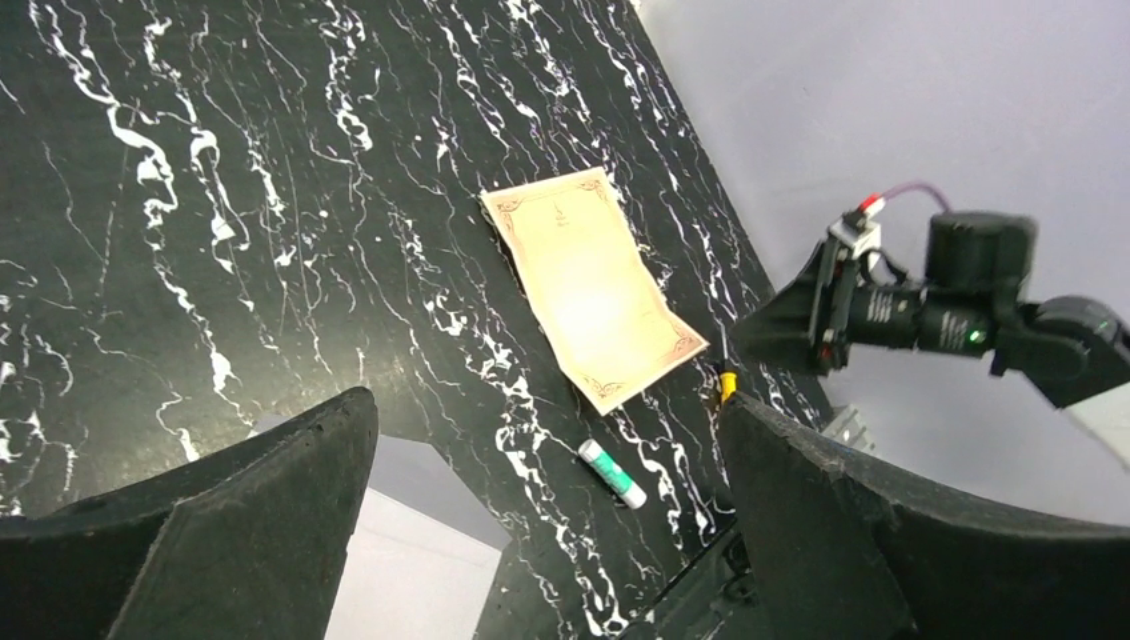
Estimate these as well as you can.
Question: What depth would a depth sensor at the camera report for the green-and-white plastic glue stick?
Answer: 549 mm

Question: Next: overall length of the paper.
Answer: 250 mm

